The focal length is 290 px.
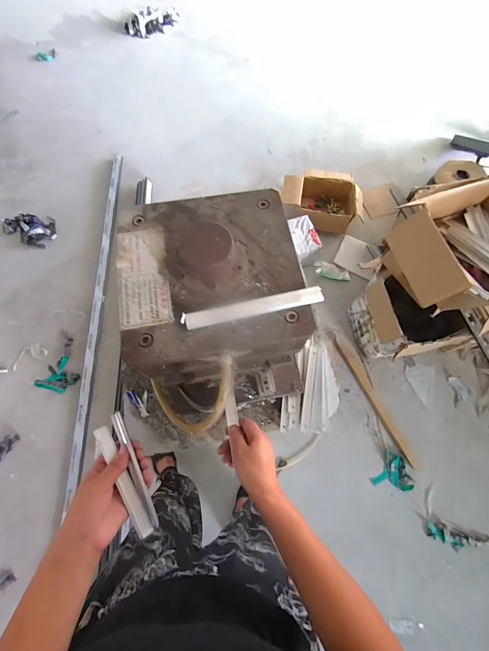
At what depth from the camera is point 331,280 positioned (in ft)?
5.488

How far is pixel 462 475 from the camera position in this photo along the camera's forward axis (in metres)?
1.386

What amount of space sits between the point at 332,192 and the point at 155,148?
1.252m

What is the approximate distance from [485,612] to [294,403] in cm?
140.0

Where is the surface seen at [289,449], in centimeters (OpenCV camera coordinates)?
(20.9, 57.5, 134.8)

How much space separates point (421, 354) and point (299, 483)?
3.055 feet

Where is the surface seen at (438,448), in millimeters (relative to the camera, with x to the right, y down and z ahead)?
(943, 598, 1418)

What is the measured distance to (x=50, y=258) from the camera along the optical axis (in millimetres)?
1695

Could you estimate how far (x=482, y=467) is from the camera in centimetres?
139.5

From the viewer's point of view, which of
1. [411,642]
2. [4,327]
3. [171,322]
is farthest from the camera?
[4,327]

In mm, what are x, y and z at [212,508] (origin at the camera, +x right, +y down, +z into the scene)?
(-130, 748, 1192)

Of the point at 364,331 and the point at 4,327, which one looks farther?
the point at 4,327

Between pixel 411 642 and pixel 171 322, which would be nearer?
pixel 171 322

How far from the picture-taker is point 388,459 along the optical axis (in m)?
1.333

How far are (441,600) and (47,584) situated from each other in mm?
1528

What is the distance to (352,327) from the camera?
1.586 m

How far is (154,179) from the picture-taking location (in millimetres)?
1930

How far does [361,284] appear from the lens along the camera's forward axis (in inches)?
66.28

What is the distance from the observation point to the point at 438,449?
1.417 metres

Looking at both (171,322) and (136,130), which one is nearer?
(171,322)

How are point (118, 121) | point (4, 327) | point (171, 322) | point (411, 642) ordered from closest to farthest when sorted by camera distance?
point (171, 322), point (411, 642), point (4, 327), point (118, 121)

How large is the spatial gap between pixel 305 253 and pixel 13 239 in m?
1.664

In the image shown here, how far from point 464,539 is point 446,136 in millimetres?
2535
